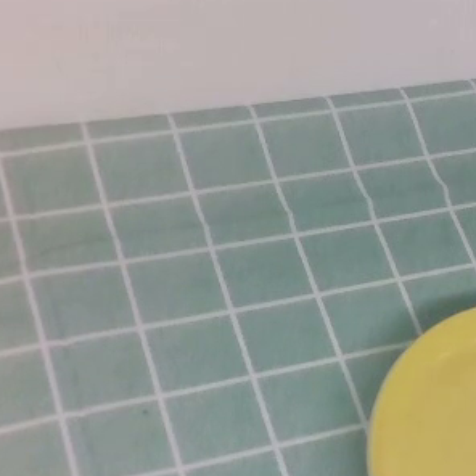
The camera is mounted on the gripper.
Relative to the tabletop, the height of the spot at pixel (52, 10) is 8.2 centimetres.
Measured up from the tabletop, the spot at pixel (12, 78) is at 3.7 centimetres.
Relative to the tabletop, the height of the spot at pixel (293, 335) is 0.0 centimetres.
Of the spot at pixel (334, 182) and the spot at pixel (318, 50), the spot at pixel (318, 50) is higher.
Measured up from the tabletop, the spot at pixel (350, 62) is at 2.3 centimetres.
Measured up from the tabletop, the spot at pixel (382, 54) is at 2.7 centimetres.
